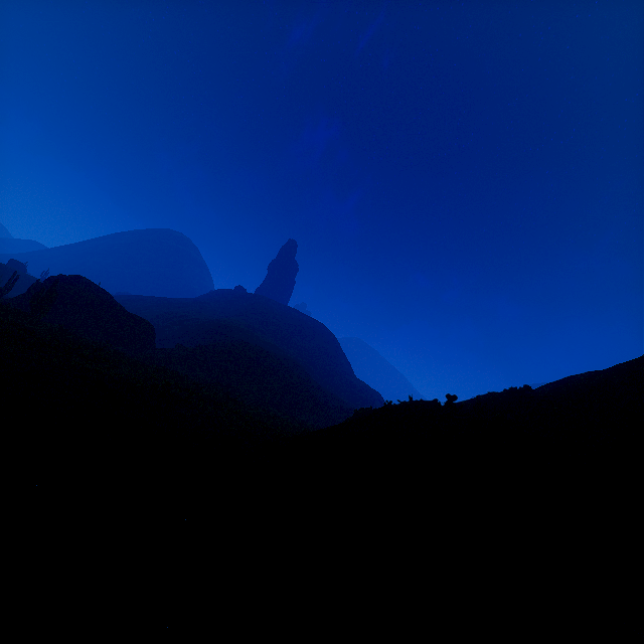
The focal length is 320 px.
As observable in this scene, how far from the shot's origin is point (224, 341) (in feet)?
140

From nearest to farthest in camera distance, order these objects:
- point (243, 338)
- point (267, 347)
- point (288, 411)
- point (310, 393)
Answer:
point (288, 411)
point (310, 393)
point (243, 338)
point (267, 347)

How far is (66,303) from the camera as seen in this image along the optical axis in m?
28.7

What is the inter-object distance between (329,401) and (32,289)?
34380mm

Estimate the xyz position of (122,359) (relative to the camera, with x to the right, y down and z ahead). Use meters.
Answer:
(-11.03, 2.08, 17.78)

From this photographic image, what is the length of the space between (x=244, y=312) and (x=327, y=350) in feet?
70.3

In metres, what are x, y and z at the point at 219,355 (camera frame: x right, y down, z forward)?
(-11.50, 3.79, 36.25)

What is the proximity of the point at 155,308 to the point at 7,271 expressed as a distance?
2430 cm

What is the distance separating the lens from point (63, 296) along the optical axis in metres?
28.9

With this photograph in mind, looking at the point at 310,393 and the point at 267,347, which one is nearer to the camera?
the point at 310,393

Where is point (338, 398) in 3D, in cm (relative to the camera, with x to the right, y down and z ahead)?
(270, 1250, 5228)

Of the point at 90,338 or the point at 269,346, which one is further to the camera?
the point at 269,346

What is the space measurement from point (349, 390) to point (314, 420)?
29.8m

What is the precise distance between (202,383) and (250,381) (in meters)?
9.61

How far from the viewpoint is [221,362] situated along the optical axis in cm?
3503

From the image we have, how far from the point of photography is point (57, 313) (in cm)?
2814

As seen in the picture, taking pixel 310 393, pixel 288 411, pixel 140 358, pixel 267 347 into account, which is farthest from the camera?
pixel 267 347

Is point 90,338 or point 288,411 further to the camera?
point 288,411

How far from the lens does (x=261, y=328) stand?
65438 mm

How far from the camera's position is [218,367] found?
111 ft

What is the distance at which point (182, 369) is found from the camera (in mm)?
29016

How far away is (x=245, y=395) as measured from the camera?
28.8 meters

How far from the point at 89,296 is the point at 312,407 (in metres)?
25.7
